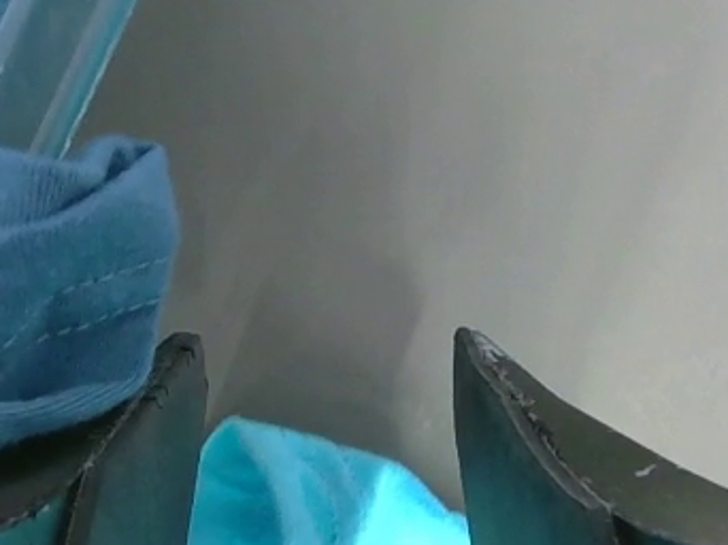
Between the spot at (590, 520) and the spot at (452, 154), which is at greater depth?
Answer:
The spot at (452, 154)
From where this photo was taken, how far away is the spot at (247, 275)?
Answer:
Approximately 0.162m
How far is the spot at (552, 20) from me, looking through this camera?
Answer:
Approximately 0.168m
